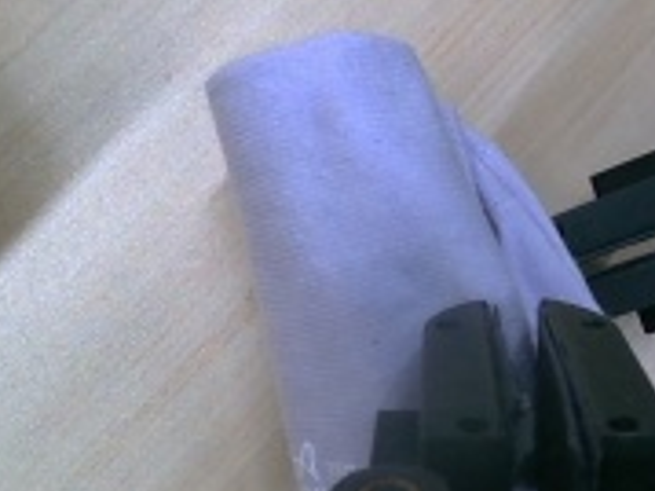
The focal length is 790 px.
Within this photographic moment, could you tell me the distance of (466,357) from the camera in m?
0.08

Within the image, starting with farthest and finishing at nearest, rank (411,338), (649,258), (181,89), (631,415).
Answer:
(181,89) → (649,258) → (411,338) → (631,415)

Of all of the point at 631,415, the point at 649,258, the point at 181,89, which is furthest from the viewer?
the point at 181,89

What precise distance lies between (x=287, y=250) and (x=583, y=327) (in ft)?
0.12

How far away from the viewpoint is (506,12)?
16.7 centimetres

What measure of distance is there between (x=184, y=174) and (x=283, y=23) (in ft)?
0.12

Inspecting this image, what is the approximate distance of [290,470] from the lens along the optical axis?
0.476 feet

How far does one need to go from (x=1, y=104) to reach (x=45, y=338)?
41mm

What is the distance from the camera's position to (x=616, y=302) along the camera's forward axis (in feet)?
0.44

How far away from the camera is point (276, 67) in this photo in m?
0.09

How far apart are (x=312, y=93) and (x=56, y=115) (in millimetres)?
72

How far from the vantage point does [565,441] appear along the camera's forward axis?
0.07m

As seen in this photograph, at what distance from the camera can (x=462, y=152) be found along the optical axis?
0.335ft

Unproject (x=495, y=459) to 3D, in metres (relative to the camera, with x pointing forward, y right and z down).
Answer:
(0.068, 0.015, 0.019)

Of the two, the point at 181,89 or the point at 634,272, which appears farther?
the point at 181,89

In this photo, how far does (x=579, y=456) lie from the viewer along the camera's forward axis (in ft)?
0.23

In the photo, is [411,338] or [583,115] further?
[583,115]

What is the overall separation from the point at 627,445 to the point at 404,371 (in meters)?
0.03

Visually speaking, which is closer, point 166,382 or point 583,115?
point 166,382

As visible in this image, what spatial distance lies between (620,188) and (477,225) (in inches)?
2.01

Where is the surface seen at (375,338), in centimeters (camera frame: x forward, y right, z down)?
(9.3, 0.6, 1.1)

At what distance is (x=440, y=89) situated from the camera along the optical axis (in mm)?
162

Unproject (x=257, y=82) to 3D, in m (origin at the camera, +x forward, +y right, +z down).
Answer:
(0.095, -0.008, -0.019)
